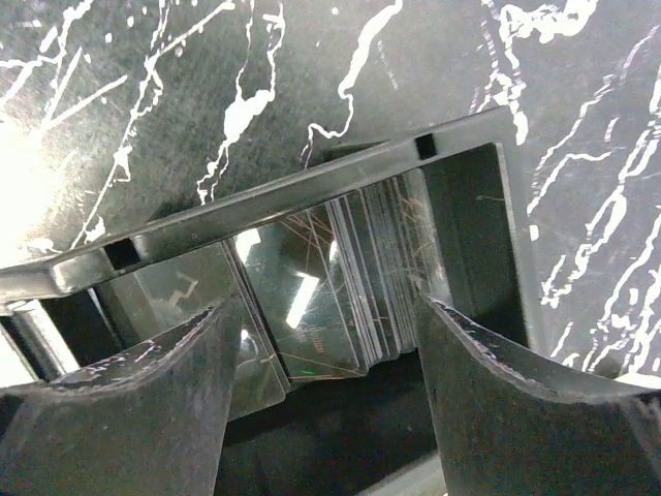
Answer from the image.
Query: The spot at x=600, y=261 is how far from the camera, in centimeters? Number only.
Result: 26.6
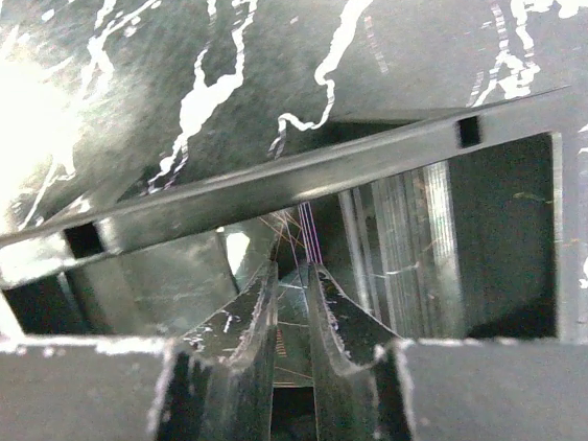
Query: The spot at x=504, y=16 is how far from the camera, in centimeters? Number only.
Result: 17.8
